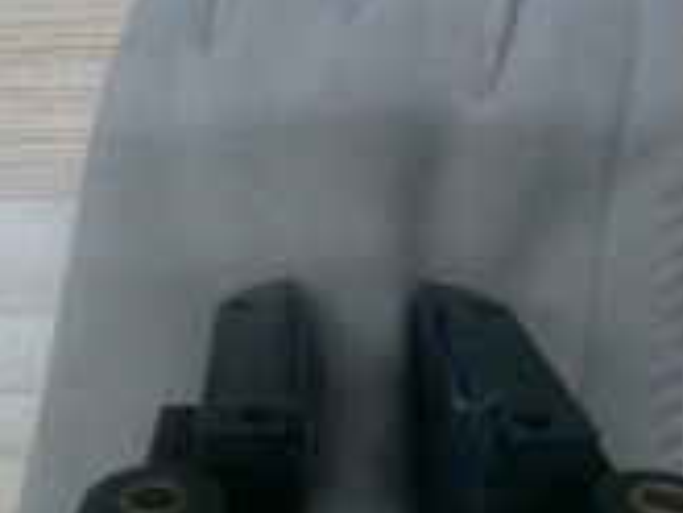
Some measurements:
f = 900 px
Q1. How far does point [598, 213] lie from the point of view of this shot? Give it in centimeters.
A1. Approx. 10.9 centimeters

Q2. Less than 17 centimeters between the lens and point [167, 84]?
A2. Yes

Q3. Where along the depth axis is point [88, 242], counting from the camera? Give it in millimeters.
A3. Approx. 123 millimeters

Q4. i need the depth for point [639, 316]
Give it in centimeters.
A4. Approx. 11.5 centimeters

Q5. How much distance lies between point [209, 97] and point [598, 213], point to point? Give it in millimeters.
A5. Approx. 53 millimeters

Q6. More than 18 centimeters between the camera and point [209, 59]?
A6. No

